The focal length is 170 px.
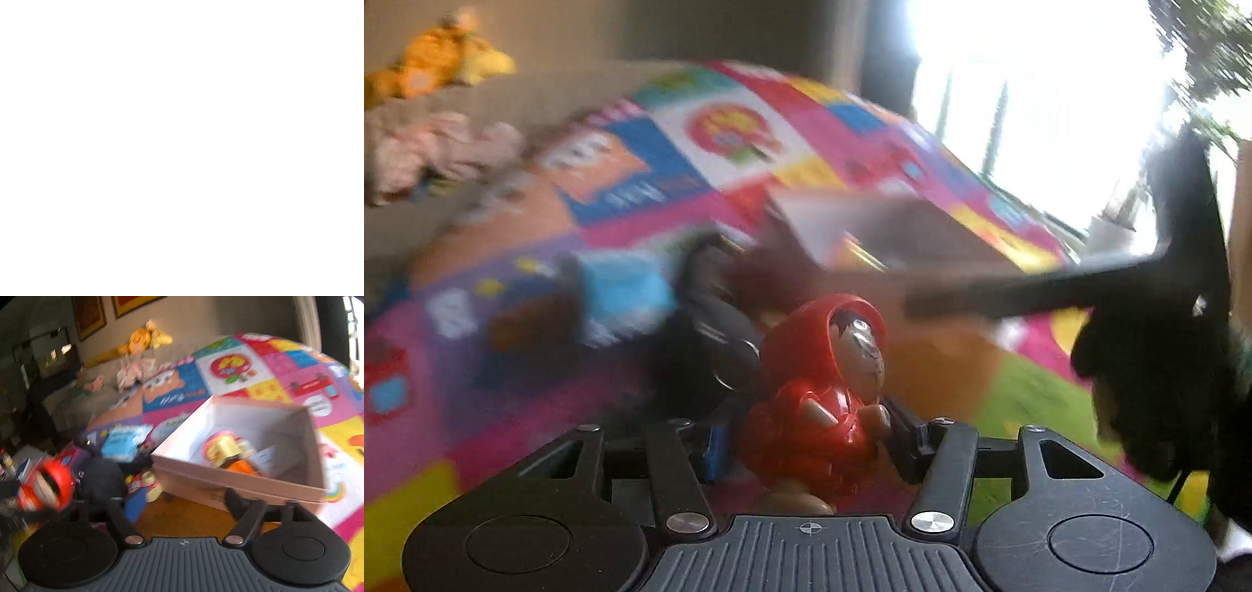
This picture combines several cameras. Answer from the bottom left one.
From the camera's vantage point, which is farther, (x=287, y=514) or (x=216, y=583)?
(x=287, y=514)

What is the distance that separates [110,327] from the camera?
1.496 metres

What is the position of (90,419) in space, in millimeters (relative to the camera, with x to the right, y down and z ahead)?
(-715, -229, 1136)

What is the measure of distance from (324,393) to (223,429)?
33.1 centimetres

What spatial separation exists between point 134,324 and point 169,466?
6.111 ft

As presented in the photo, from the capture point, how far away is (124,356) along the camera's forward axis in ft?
4.819

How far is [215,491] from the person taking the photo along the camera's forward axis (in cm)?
18.1

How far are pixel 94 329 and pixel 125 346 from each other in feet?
2.580

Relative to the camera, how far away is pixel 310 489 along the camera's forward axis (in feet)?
0.394

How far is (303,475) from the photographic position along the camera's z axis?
0.193 meters

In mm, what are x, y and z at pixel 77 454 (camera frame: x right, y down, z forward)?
(-291, 14, 397)

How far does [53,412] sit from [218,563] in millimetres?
2213

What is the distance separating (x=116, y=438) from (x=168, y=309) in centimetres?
154.1

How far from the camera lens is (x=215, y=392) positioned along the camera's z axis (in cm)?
44.6

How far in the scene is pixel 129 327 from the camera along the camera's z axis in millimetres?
1426

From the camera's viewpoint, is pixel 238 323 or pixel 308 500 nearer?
pixel 308 500

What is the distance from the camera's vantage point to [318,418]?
12.32 inches

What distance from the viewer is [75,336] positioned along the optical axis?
178.1 cm

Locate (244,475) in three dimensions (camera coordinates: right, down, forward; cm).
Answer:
(5.6, 2.5, 15.1)

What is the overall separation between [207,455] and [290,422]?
6.95 inches

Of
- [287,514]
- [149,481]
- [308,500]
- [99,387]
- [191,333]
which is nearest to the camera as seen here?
[287,514]

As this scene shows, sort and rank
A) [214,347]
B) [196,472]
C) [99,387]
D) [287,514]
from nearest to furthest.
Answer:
[287,514], [196,472], [214,347], [99,387]

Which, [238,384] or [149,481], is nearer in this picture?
[149,481]
